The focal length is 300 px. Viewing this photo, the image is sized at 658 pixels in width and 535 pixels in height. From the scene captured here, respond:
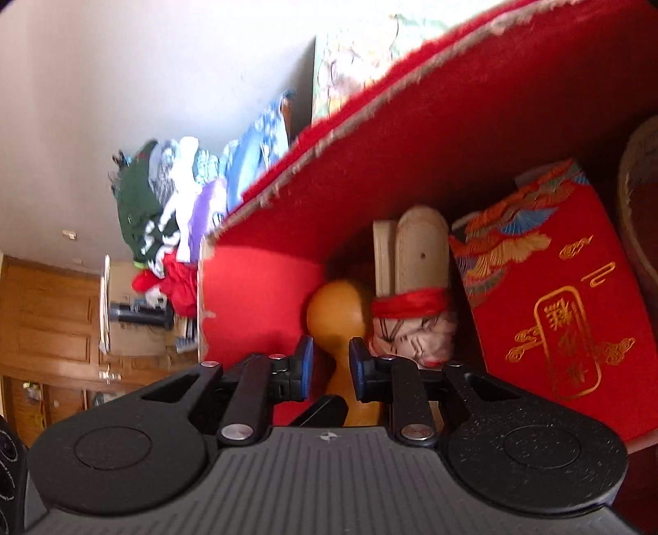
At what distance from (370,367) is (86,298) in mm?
2594

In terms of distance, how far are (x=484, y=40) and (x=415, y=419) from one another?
3.96 inches

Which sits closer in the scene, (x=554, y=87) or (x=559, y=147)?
(x=554, y=87)

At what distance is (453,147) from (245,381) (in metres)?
0.11

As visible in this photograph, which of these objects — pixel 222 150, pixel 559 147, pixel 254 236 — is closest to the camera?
pixel 559 147

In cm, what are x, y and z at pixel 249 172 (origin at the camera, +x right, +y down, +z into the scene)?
(-13.0, -15.4, 47.0)

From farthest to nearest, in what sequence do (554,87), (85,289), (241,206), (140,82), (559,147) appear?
(85,289) → (140,82) → (241,206) → (559,147) → (554,87)

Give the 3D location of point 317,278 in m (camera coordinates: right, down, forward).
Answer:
(-0.010, 0.009, 0.243)

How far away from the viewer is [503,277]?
126mm

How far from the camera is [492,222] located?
0.14 m

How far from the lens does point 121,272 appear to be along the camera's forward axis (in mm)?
959

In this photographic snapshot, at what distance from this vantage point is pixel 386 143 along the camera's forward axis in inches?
4.27

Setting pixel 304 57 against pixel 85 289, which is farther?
pixel 85 289

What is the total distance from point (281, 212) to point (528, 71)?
131 mm

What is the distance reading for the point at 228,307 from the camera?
7.31 inches

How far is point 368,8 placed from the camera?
0.32 metres

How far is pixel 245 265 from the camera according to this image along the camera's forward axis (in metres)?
0.20

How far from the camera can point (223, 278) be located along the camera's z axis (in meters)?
0.19

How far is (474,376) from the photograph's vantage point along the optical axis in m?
0.08

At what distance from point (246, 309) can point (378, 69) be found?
0.28 metres

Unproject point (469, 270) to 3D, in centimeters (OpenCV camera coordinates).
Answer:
(6.9, 0.2, 14.1)

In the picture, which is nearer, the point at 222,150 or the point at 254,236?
the point at 254,236

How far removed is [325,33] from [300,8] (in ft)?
0.22
